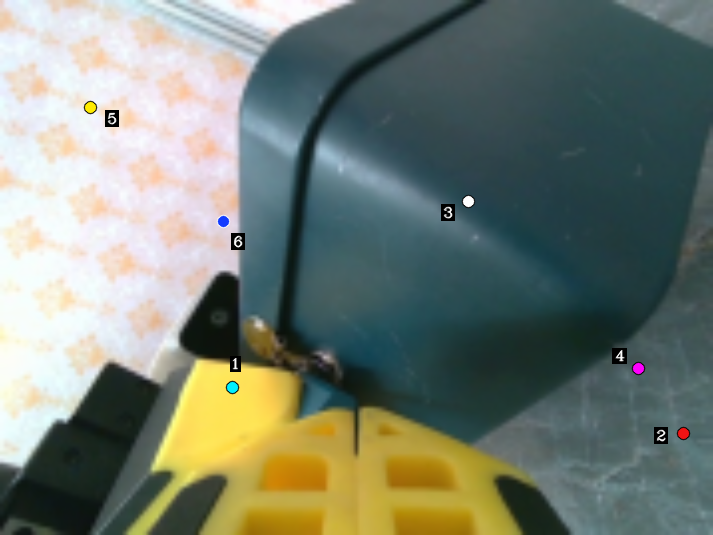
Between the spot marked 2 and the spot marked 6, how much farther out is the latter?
22.1 inches.
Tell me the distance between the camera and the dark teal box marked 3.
2.6 inches.
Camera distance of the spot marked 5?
25.3 inches.
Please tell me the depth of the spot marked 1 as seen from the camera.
4.8 inches.
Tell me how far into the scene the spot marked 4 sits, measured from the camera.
6.5 inches.
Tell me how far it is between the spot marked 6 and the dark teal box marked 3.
26.9 inches.
